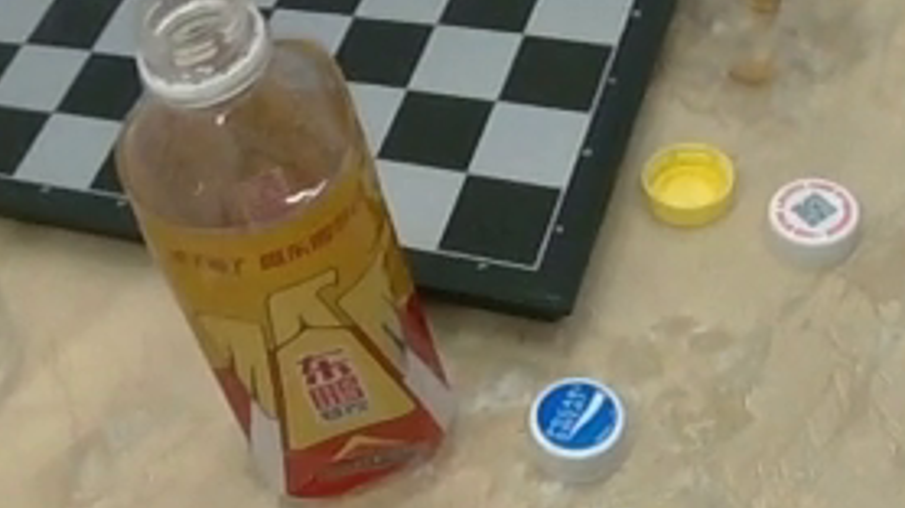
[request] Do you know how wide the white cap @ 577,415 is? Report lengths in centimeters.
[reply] About 2.9 cm
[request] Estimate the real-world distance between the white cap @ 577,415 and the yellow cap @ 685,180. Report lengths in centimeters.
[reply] About 10.8 cm
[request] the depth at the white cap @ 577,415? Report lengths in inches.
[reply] About 15.5 in
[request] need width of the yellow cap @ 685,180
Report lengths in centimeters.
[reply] About 3.1 cm
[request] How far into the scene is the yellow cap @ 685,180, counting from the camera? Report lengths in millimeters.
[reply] About 448 mm
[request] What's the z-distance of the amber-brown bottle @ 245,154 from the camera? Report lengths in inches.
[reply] About 11.7 in
